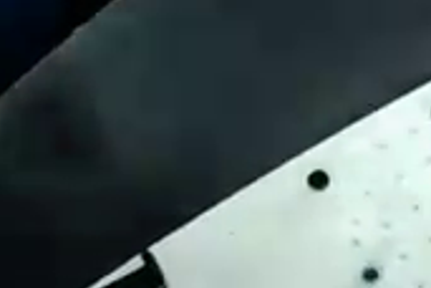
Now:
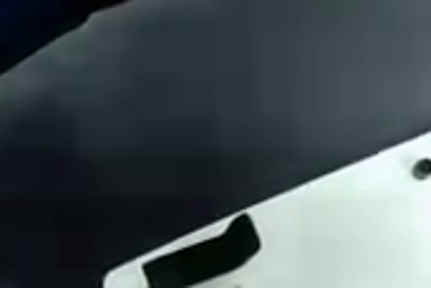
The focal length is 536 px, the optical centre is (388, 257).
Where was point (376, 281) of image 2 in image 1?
out of view
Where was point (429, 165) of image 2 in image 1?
[323, 175]
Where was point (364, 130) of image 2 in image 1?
[266, 146]
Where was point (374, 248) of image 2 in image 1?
[281, 263]
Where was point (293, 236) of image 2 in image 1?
[209, 258]
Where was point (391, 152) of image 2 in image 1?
[291, 167]
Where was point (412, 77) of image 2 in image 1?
[309, 84]
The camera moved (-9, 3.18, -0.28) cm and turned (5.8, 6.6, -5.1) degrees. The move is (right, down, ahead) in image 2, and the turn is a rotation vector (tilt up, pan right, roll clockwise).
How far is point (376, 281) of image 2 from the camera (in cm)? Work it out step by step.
Match in image 1: out of view, so can't triangulate
Depth by eye ~ 29.7 cm
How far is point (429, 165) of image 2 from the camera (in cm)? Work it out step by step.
Match in image 1: (323, 175)
Lens distortion: small
Without the rotation = (323, 175) rotated by (-5.8, -6.6, 5.1) degrees = (266, 221)
Disparity in x = 266 - 429 = -163 px
Pixels from centre = 266 - 388 = -122 px
Depth = (focal length * move right - pixels from centre * move ahead) / disparity = (536 * (-9) - (-122) * (-0.28)) / (-163) = (-4824 - 34.16) / (-163) = -4858.16 / (-163) = 29.8 cm
